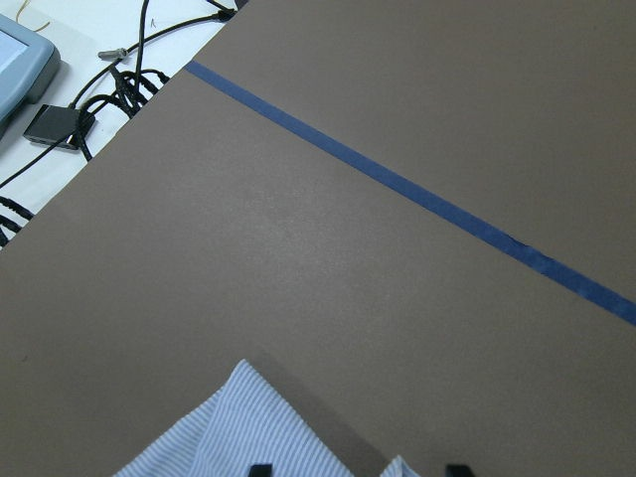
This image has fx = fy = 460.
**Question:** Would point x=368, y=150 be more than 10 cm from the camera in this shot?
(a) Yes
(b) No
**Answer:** a

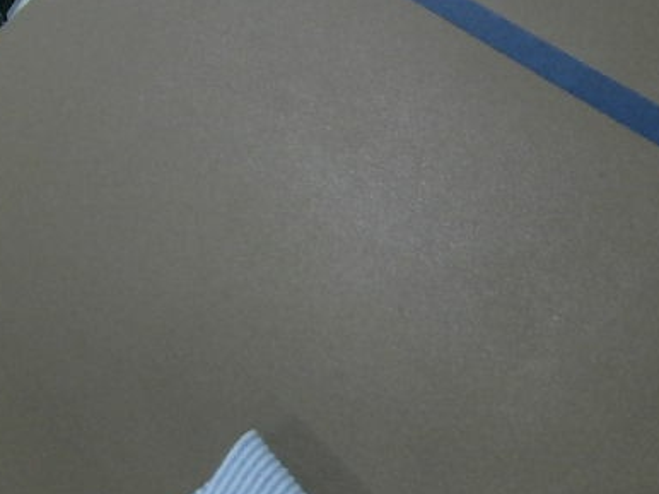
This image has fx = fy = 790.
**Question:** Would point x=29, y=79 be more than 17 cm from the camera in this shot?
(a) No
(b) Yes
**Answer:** b

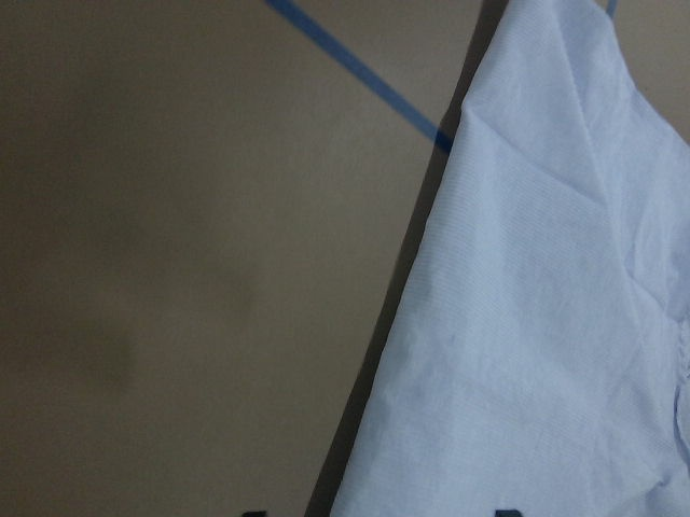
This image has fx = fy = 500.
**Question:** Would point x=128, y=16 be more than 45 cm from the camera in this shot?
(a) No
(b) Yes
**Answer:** a

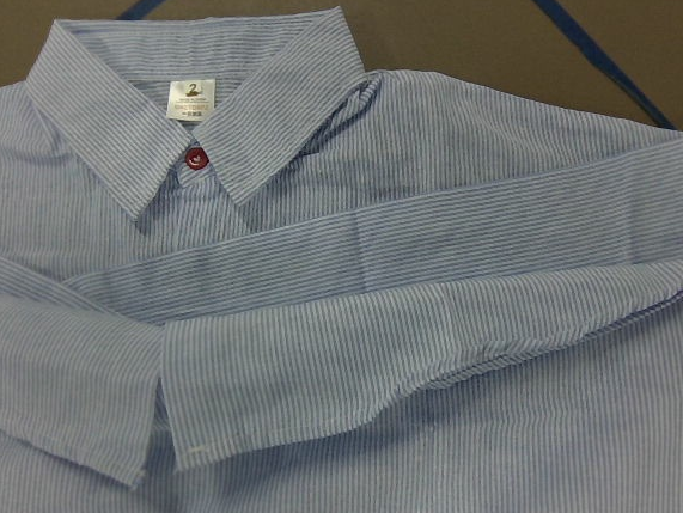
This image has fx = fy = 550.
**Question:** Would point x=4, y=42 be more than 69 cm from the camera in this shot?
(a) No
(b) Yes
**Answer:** a

